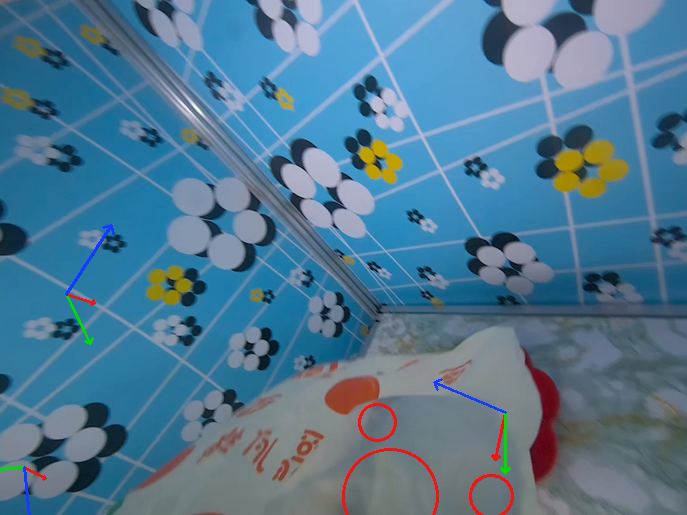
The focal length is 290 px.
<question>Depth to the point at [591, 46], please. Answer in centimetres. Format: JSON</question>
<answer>{"value_cm": 27.4}</answer>
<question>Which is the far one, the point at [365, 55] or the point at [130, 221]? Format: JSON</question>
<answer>{"value": "point at [130, 221]"}</answer>
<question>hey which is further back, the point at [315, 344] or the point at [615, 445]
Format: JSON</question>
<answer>{"value": "point at [315, 344]"}</answer>
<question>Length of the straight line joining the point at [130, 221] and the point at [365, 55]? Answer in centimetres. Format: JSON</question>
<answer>{"value_cm": 52.2}</answer>
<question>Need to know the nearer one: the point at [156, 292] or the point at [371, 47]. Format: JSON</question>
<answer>{"value": "point at [371, 47]"}</answer>
